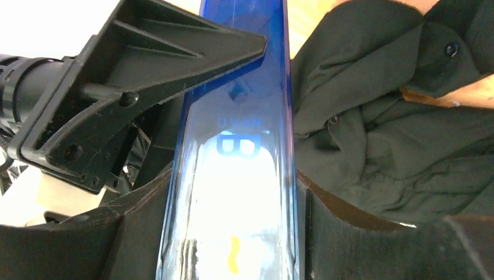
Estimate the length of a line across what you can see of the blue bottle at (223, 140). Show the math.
Real size ≈ 5.5 cm
Opposite edges: (179, 140), (292, 140)
Size in pixels = 292 - 179 = 113 px
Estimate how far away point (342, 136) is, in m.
0.31
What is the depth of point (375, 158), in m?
0.31
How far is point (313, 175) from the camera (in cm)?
34.5
